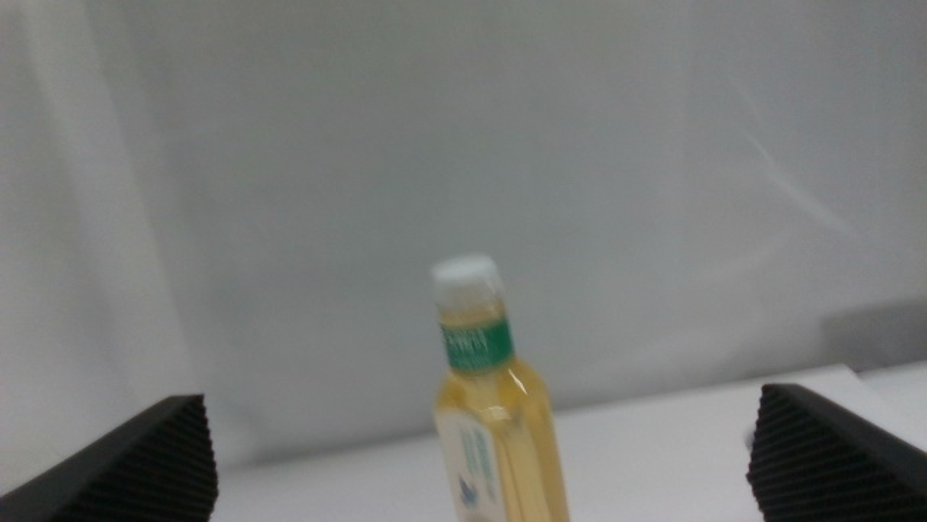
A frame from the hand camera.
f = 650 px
the yellow tea bottle fingertip range (cm):
24.9
